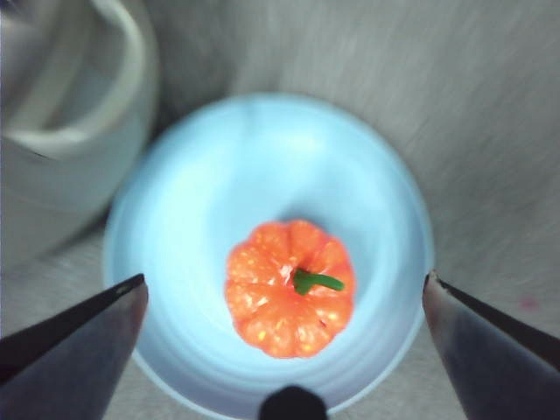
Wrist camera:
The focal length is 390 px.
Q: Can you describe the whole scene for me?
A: A light blue round plate rests on a mottled grey surface, with a small orange-red pumpkin on it. At the upper left is a blurry, rounded grey object, and dark gripper parts show at the lower edges of the view.
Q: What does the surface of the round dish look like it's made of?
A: Smooth plastic, most likely
Q: Estimate the straight-line distance from the gripper tips to the orange-red pumpkin at x=289, y=287. Round it.
A: 8 centimeters
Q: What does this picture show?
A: A small orange-red pumpkin with a green stem sits on a light blue plate, seen from above between the gripper's dark fingers.
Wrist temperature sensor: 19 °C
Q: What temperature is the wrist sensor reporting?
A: The wrist sensor is reporting 19 °C.
Q: What is the fingertip distance to the blue plate at x=193, y=184? Round it.
A: 16 centimeters
